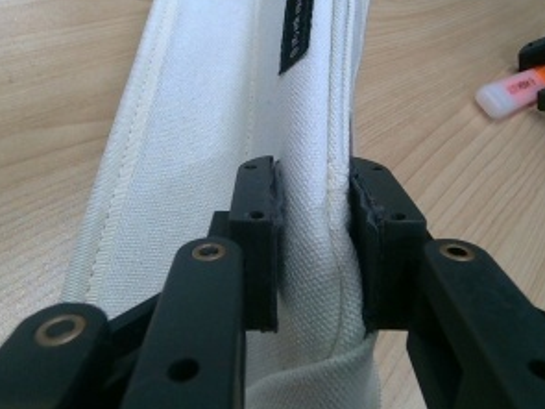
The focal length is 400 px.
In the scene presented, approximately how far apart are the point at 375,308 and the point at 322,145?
1.68 inches

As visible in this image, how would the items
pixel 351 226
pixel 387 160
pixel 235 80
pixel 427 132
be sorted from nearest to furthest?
pixel 351 226 → pixel 235 80 → pixel 387 160 → pixel 427 132

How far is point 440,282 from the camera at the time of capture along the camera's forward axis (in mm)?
66

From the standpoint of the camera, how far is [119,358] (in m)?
0.066

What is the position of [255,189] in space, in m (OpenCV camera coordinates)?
(-0.004, -0.003, 0.094)

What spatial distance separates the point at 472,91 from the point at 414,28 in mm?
66

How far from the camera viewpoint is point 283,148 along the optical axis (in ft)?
0.364

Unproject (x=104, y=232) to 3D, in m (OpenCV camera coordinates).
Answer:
(-0.061, 0.010, 0.148)

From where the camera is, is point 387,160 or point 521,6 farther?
point 521,6

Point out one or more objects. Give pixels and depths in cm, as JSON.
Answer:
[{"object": "white pencil case", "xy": [233, 115], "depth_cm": 19.0}]

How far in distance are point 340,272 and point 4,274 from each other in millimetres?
117

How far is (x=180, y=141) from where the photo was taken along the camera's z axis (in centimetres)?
17.8

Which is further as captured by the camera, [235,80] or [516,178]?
[516,178]

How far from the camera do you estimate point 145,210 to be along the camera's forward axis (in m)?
0.159

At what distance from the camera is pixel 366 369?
0.091 m

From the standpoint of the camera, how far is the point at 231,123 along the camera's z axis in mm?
188

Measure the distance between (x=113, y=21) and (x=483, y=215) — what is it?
23.1 cm

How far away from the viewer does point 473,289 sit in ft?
0.209
